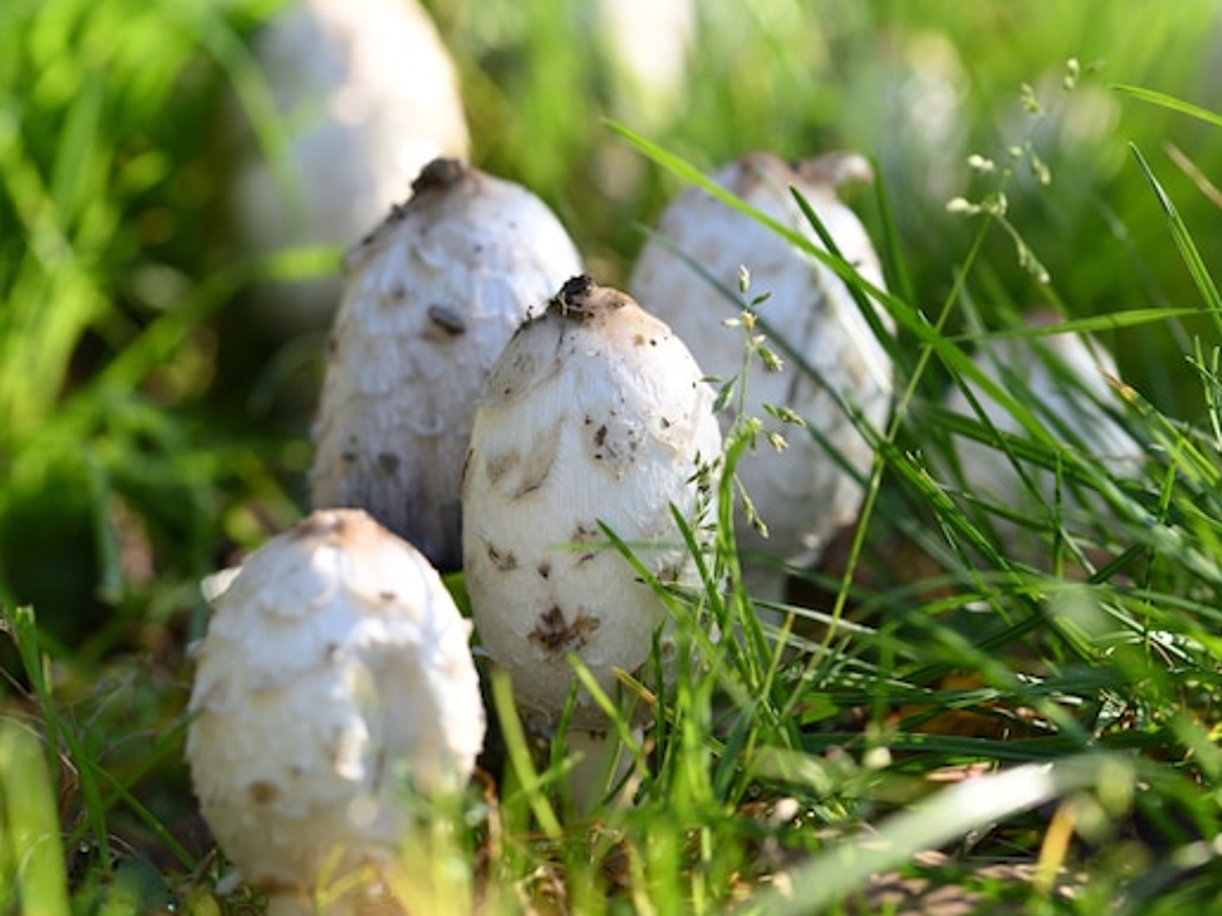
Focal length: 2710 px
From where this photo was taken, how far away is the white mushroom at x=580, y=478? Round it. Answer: 0.48 meters
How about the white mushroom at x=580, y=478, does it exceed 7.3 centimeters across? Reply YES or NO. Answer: NO
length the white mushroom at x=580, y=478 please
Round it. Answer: 0.09 meters
